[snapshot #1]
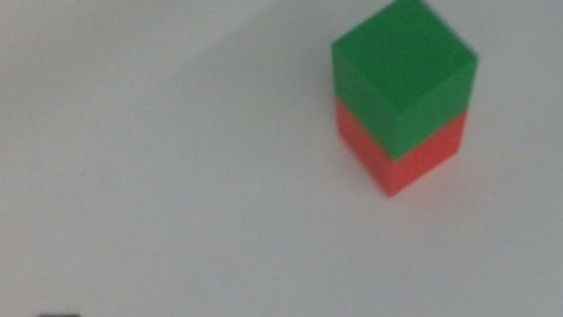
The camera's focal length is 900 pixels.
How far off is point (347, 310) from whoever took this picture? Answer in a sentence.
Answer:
Point (347, 310) sits 468 mm from the camera.
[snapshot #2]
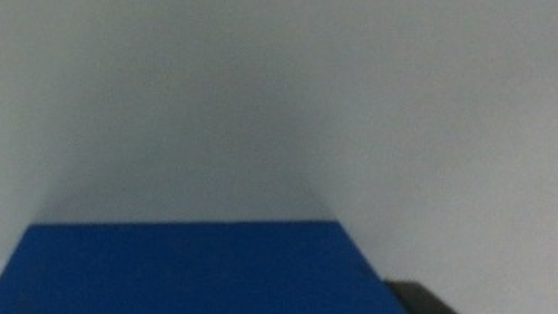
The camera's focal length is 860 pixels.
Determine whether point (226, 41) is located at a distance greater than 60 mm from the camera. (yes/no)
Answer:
Yes
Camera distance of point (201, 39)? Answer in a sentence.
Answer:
Point (201, 39) appears at a camera distance of 133 mm.
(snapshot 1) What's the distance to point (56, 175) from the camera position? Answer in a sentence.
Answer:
From where the picture was taken, point (56, 175) is about 520 mm away.
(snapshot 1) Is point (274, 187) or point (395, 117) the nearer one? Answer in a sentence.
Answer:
Comparing point (274, 187) with point (395, 117), the nearer to the camera is point (395, 117).
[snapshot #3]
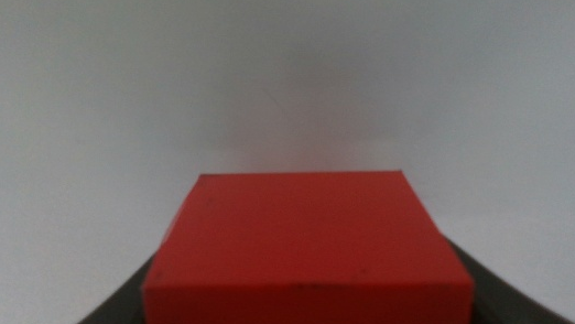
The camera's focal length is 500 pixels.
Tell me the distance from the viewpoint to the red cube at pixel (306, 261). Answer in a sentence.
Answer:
Looking through the camera, the red cube at pixel (306, 261) is about 85 mm away.
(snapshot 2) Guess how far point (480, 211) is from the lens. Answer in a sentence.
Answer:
Point (480, 211) lies at roughly 146 mm from the camera.
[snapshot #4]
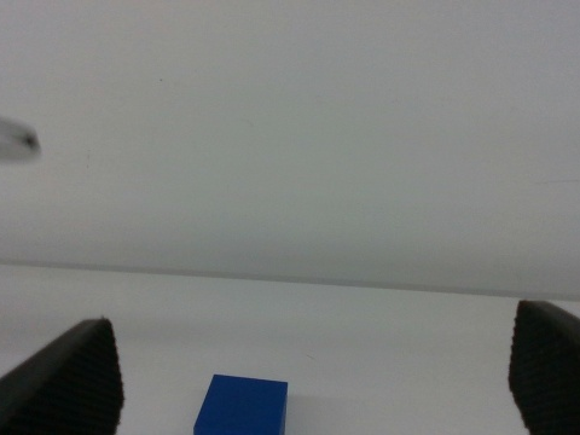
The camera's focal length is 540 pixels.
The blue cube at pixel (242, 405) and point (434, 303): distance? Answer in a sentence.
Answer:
Measured in 3D, the distance from the blue cube at pixel (242, 405) to point (434, 303) is 288 mm.
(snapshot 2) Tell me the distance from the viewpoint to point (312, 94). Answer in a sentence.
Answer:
Measured from the camera, point (312, 94) is 137 mm away.
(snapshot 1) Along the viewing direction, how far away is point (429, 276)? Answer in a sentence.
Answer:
Relative to the camera, point (429, 276) sits at a depth of 472 mm.
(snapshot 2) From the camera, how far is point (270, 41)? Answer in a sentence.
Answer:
The camera is separated from point (270, 41) by 134 mm.
